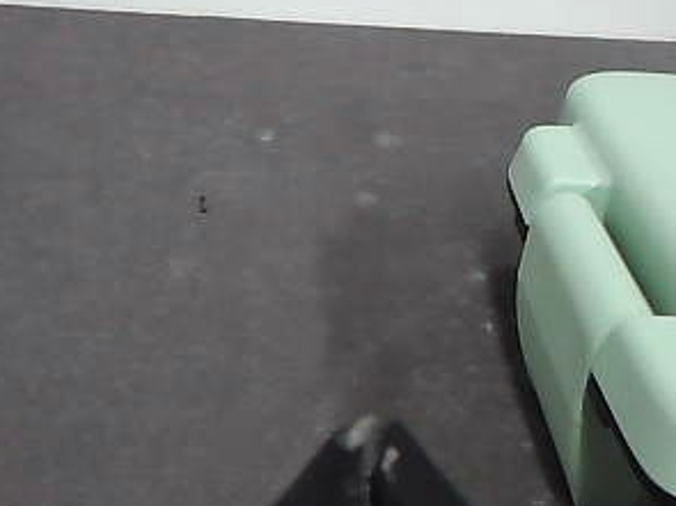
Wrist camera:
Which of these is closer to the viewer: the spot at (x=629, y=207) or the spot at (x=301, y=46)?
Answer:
the spot at (x=629, y=207)
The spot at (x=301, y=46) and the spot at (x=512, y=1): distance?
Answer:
about 16.0 cm
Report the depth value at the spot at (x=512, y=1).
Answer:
about 72.1 cm
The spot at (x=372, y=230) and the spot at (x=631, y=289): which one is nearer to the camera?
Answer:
the spot at (x=631, y=289)
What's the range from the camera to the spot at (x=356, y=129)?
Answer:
about 56.0 cm
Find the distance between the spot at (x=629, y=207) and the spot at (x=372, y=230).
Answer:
about 16.0 cm
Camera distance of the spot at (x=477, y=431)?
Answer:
about 34.4 cm
